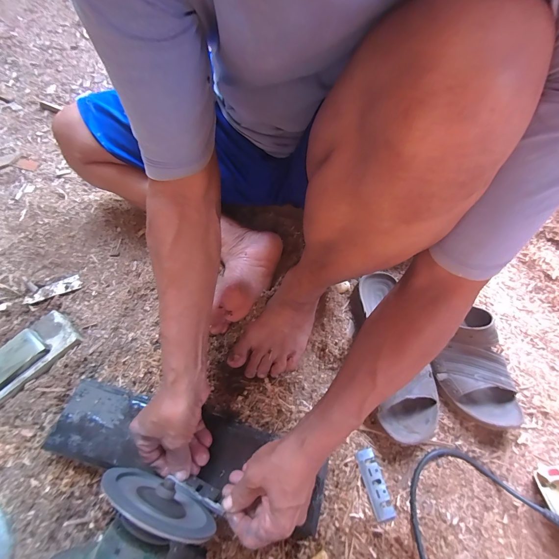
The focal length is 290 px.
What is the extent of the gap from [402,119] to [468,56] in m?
0.037

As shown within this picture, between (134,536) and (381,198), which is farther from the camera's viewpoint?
(134,536)

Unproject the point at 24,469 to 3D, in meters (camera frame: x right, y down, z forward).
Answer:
(-0.367, 0.272, 0.417)

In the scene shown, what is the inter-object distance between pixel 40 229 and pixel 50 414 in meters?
0.387

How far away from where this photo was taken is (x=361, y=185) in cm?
20.5

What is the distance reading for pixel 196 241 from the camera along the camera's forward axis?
338 millimetres

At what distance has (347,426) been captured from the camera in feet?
1.028

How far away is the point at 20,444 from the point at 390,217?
0.588m

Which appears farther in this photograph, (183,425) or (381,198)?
(183,425)

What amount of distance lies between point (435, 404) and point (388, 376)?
0.703 ft

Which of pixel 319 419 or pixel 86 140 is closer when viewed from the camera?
pixel 319 419

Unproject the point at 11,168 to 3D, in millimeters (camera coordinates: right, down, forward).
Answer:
(-630, -260, 681)

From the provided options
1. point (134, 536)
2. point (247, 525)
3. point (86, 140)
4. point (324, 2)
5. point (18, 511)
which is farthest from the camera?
point (86, 140)

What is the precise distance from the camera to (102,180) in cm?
52.1

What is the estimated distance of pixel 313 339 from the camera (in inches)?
20.56

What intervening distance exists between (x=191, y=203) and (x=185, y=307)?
0.121 m

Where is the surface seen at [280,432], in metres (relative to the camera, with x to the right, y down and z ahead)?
(0.002, 0.227, 0.430)

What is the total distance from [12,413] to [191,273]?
1.246 ft

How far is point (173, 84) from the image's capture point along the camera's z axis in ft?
0.753

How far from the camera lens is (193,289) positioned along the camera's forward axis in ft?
1.134

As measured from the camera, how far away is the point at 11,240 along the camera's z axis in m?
0.603

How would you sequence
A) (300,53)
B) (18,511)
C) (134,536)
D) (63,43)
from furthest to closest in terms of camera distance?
(63,43)
(18,511)
(134,536)
(300,53)

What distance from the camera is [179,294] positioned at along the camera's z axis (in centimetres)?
33.9
